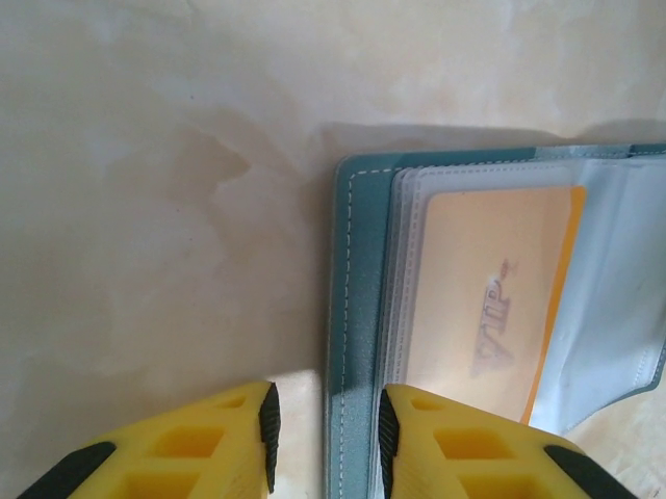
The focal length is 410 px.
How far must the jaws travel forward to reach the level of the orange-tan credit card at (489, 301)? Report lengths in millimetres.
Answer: 23
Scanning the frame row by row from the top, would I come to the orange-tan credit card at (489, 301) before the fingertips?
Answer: yes
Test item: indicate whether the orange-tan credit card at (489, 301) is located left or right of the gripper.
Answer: right
